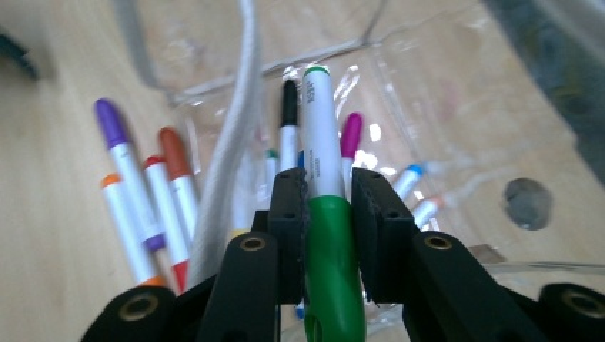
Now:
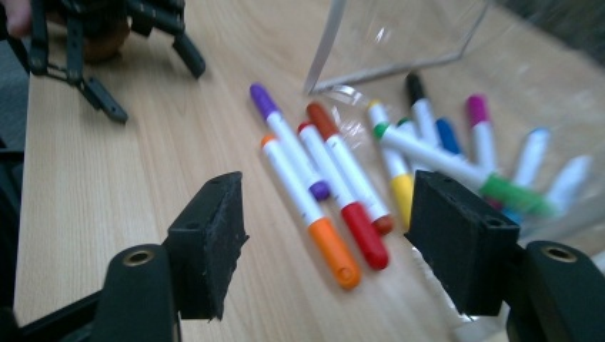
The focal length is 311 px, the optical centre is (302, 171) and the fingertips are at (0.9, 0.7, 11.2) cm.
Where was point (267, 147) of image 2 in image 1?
[106, 191]
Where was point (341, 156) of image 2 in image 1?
[182, 204]
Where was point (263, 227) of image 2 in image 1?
[101, 277]
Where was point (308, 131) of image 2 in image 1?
[154, 170]
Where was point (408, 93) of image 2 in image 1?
[282, 108]
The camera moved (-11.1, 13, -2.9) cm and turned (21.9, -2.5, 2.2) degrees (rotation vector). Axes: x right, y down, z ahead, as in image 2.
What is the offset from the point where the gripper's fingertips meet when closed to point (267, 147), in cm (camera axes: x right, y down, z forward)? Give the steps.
Same point in image 1: (106, 191)
Lens distortion: small
Without the rotation = (106, 191) rotated by (-21.9, 2.5, -2.2) degrees = (108, 326)
Shift in y = 326 - 147 = 179 px
Pixels from centre = 326 - 171 = 155 px
Depth = (focal length · move down - pixels from centre · move ahead) / shift = (311 · 13 - 155 · (-2.9)) / 179 = (4043 - (-449.5)) / 179 = 4492.5 / 179 = 25.1 cm
Right of the camera = (x - centre x) · depth / focal length = (267 - 302) · 25.1 / 311 = -2.8 cm
Down from the camera = (y - centre y) · depth / focal length = (147 - 171) · 25.1 / 311 = -1.9 cm
From the fingertips = (right, down, depth) - fingertips = (-2.8, -1.9, 25.1) - (0.9, 0.7, 11.2) = (-3.7, -2.6, 13.9) cm
Is that point where the fingertips would close? no
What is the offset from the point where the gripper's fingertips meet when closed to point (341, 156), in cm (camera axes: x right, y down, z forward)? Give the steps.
Same point in image 1: (182, 204)
Lens distortion: small
Without the rotation = (182, 204) rotated by (-21.9, 2.5, -2.2) degrees = (187, 339)
Shift in y = 339 - 156 = 183 px
Pixels from centre = 339 - 171 = 168 px
Depth = (focal length · move down - pixels from centre · move ahead) / shift = (311 · 13 - 168 · (-2.9)) / 183 = (4043 - (-487.2)) / 183 = 4530.2 / 183 = 24.8 cm
Right of the camera = (x - centre x) · depth / focal length = (341 - 302) · 24.8 / 311 = 3.1 cm
Down from the camera = (y - centre y) · depth / focal length = (156 - 171) · 24.8 / 311 = -1.2 cm
From the fingertips = (right, down, depth) - fingertips = (3.1, -1.2, 24.8) - (0.9, 0.7, 11.2) = (2.2, -1.9, 13.6) cm
Is that point where the fingertips would close? no
